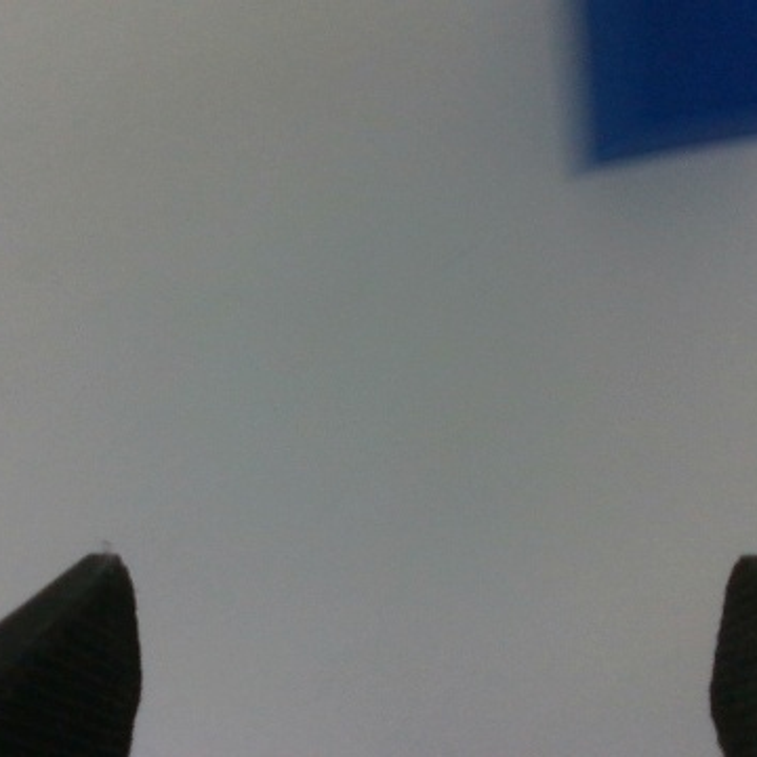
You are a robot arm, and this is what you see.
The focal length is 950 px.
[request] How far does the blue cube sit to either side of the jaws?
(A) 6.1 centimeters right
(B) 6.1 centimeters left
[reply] (A) 6.1 centimeters right
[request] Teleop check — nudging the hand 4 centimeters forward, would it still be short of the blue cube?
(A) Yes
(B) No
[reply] (A) Yes
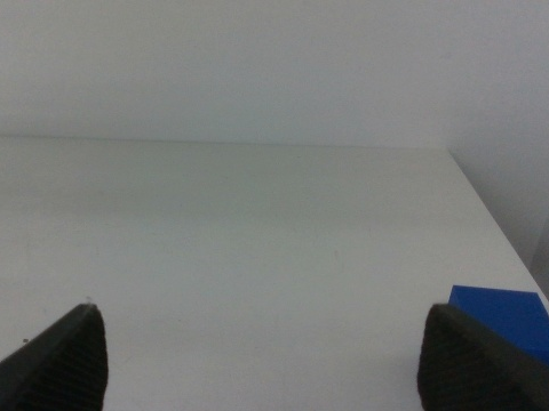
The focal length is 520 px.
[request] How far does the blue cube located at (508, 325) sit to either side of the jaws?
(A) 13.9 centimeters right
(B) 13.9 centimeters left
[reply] (A) 13.9 centimeters right
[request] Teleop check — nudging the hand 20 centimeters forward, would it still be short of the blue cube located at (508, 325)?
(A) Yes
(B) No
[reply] (B) No
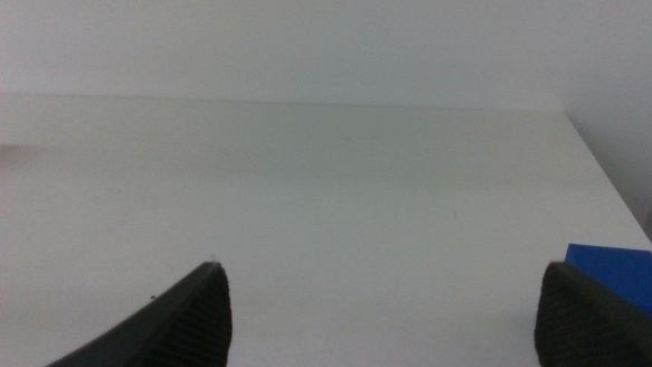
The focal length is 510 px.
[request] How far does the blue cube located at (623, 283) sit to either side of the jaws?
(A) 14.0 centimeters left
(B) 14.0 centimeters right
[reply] (B) 14.0 centimeters right
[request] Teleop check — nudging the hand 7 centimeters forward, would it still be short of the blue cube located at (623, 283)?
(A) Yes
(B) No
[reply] (A) Yes
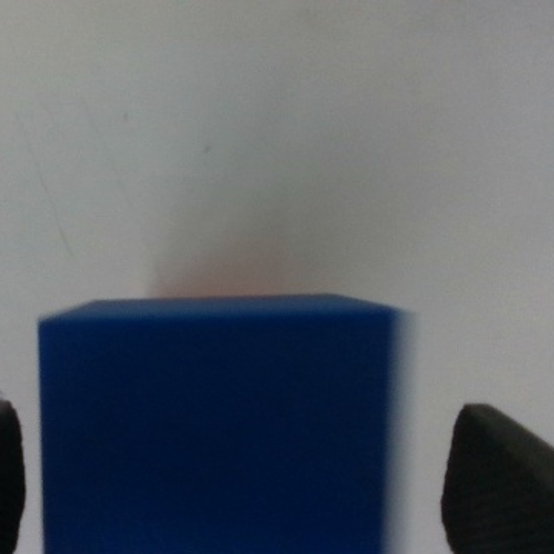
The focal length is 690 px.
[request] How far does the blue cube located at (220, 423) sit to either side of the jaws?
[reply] 0.1 centimeters left.
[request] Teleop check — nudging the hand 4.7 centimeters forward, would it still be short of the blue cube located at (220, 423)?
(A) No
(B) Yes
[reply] (A) No
